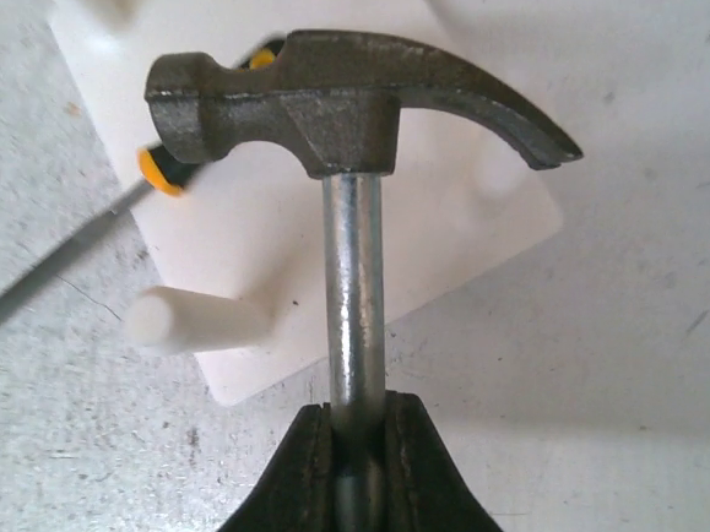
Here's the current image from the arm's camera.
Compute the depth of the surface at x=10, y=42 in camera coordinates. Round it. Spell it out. Eighteen centimetres.
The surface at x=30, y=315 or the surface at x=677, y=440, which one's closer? The surface at x=677, y=440.
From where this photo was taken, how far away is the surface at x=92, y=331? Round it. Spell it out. Sixteen centimetres.
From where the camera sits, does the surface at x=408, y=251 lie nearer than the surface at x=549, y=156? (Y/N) N.
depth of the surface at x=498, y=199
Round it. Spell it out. Fifteen centimetres.
